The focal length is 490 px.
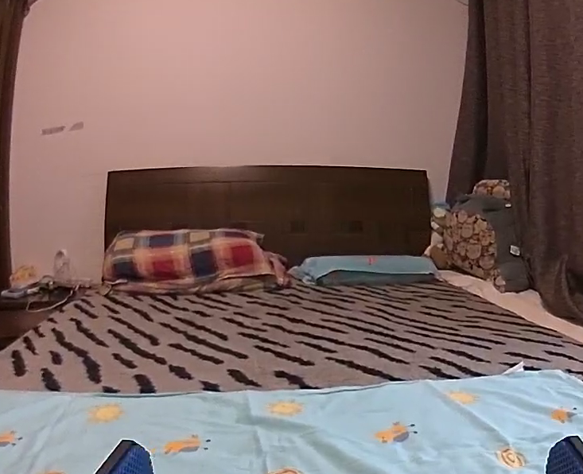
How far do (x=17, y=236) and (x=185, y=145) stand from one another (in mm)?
938

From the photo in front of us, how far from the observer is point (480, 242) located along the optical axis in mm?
1880

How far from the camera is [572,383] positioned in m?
0.757

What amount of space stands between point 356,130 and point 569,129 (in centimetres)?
106.3

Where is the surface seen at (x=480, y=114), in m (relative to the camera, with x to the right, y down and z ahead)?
(0.887, -0.610, 2.187)

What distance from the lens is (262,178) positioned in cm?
218.9

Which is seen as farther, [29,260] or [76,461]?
[29,260]

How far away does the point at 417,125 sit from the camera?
7.503ft

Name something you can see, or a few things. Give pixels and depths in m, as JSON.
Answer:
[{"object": "grey blanket", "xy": [315, 344], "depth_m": 1.076}, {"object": "brown curtain", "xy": [553, 106], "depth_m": 1.469}, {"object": "bed", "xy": [267, 336], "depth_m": 1.165}]

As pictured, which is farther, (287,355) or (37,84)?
(37,84)

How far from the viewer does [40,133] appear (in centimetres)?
213.6

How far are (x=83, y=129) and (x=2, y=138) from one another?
1.382 ft

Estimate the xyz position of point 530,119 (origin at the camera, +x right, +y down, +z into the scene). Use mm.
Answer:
(848, -454, 1602)

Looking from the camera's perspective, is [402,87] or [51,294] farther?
[402,87]

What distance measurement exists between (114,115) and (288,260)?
3.523 feet

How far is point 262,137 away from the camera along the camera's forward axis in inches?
87.74

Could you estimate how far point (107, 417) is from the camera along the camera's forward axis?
0.679m

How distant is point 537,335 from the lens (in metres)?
1.129
